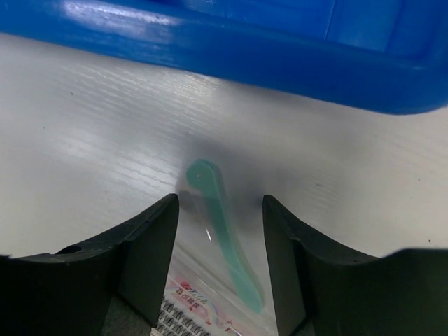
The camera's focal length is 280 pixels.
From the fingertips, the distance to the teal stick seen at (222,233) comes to 0.022 m.
